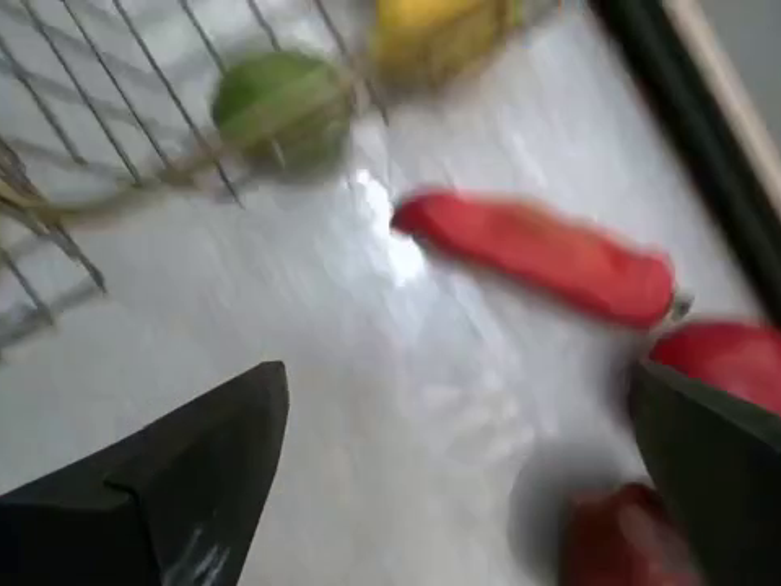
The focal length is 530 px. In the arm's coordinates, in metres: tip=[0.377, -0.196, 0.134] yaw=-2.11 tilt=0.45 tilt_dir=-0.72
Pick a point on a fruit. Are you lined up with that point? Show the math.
Fruit: at (283, 100)
Going straight down, the gripper lands at: (402, 360)
Error right in the picture ≈ -0.051 m
Error up in the picture ≈ 0.103 m
Picture right, in the arm's axes = (cos(yaw), sin(yaw)) = (cos(-2.11), sin(-2.11)) = (-0.513, -0.858)
Picture up, in the arm's axes = (-sin(yaw), cos(yaw)) = (0.858, -0.513)
Move = error right · picture right + error up · picture up = -0.051 · (-0.513, -0.858) + 0.103 · (0.858, -0.513) = (0.115, -0.009) m
Goal = tip + move = (0.377, -0.196) + (0.115, -0.009) = (0.492, -0.205) m
Distance to move = √(0.115² + (-0.009)²) = 0.115 m
Lined up (within 0.02 m)? 0.115 ≥ 0.02, so no
